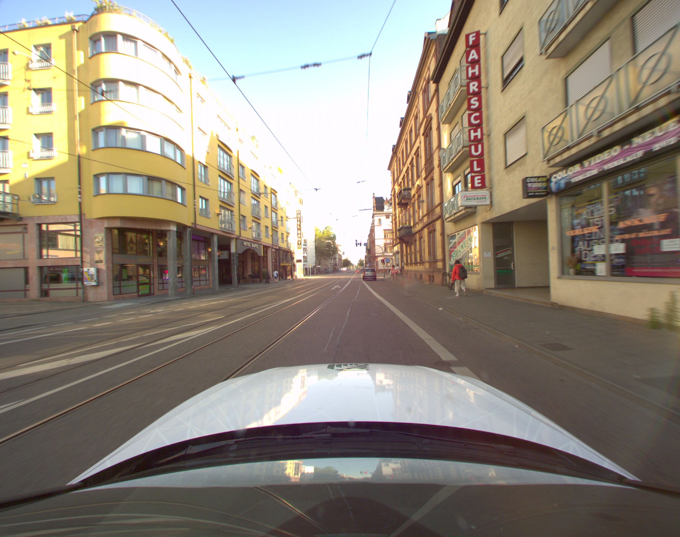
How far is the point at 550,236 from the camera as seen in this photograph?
24.4ft

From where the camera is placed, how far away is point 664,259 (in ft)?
16.6

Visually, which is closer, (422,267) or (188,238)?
(188,238)

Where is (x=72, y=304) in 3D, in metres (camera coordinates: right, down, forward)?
(-16.63, 2.27, 15.55)

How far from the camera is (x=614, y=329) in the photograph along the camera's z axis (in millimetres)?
5044

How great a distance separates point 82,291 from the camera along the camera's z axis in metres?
16.0

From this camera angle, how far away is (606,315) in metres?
5.88

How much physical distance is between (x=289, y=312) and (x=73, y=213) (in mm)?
15976

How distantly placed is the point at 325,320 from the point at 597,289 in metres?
7.11

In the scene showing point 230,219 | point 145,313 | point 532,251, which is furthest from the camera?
point 230,219

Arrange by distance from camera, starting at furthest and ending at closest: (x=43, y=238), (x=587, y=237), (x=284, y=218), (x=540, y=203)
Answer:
(x=284, y=218), (x=43, y=238), (x=540, y=203), (x=587, y=237)

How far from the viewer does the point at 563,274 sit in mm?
7201

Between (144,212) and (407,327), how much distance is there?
670 inches

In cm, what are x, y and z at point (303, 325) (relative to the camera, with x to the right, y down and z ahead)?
(-126, 177, 781)

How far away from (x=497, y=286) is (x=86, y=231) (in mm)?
23199

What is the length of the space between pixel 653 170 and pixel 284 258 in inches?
1620

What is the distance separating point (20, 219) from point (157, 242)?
6819mm

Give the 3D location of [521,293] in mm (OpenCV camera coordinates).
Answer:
(6516, 960, 9394)

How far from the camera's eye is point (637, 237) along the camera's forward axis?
522cm

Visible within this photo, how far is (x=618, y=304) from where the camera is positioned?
558cm

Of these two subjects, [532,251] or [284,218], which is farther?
[284,218]

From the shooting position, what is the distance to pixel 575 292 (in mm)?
6675

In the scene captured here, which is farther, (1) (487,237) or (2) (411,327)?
(1) (487,237)
